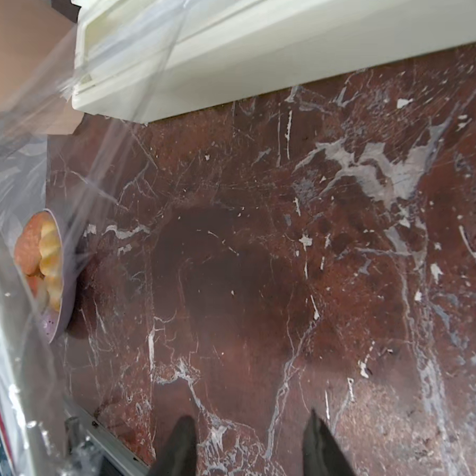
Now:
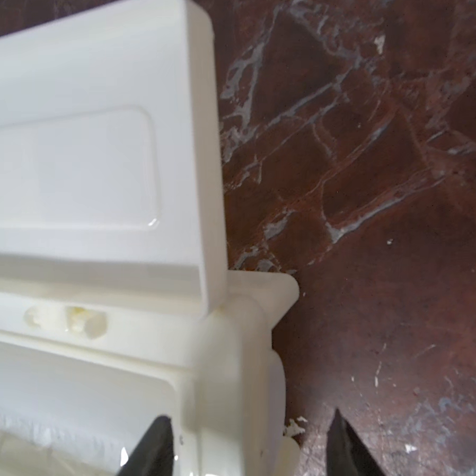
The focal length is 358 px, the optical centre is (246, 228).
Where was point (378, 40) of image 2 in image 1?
out of view
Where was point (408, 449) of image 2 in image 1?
out of view
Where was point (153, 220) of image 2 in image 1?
out of view
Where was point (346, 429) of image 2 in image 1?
on the gripper
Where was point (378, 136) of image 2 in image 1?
out of view
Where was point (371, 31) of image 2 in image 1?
out of view
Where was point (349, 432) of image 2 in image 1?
on the gripper
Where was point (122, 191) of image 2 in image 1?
out of view
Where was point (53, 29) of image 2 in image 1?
out of view
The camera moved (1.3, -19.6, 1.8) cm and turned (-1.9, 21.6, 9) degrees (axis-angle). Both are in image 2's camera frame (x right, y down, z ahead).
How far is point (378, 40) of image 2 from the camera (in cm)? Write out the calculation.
Same point in image 1: out of view, so can't triangulate
Depth ≈ 14.5 cm
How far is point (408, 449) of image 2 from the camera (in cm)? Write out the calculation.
Same point in image 1: out of view, so can't triangulate
Depth ≈ 15.2 cm
